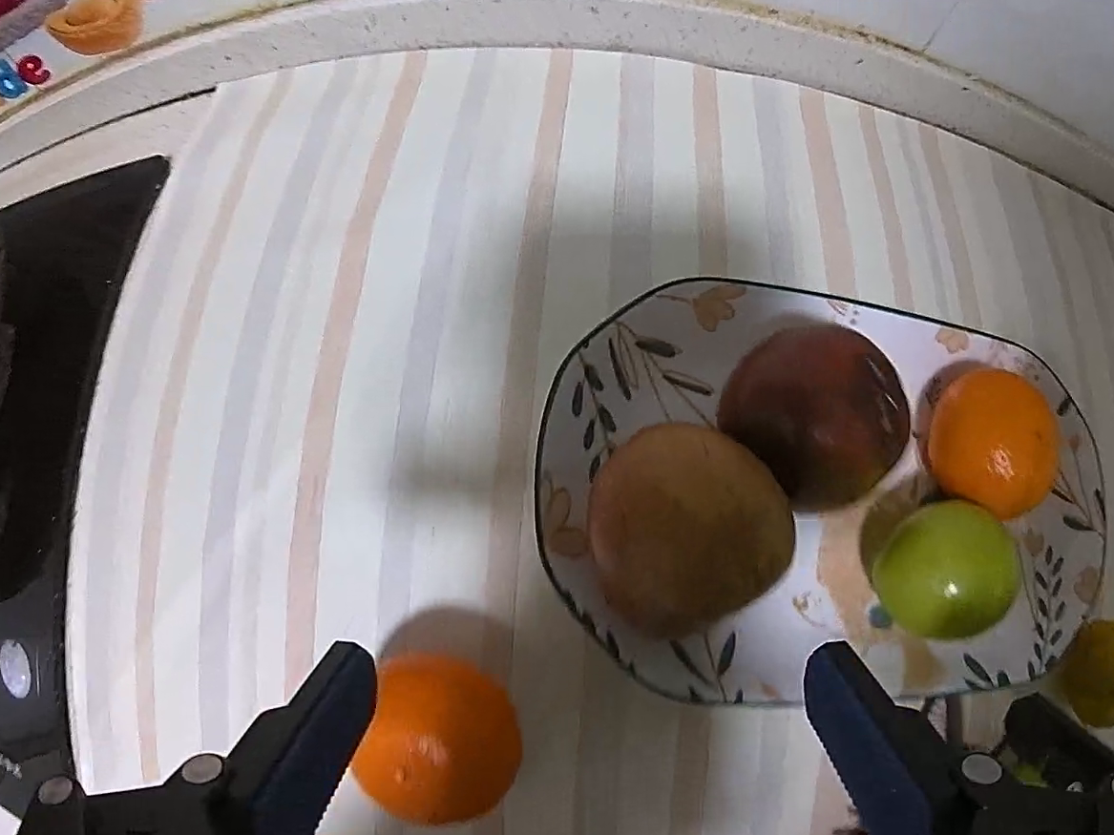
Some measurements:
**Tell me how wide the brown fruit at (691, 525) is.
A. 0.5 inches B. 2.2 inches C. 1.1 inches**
B

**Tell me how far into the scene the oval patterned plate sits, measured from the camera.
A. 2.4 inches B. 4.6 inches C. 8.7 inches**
C

